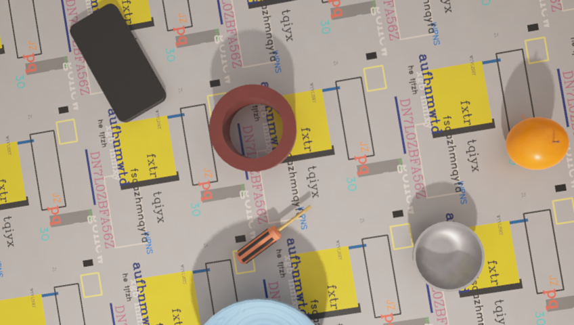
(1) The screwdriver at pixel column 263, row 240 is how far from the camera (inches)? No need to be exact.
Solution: 19
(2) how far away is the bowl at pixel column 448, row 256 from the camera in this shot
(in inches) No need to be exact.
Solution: 19
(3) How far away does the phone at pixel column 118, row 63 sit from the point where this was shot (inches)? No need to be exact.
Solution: 20
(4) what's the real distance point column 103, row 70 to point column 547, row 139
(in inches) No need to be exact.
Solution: 22
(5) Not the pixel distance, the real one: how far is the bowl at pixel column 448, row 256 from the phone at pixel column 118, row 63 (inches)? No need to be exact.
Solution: 20
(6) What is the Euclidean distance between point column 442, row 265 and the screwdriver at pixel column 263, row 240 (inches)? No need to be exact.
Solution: 9
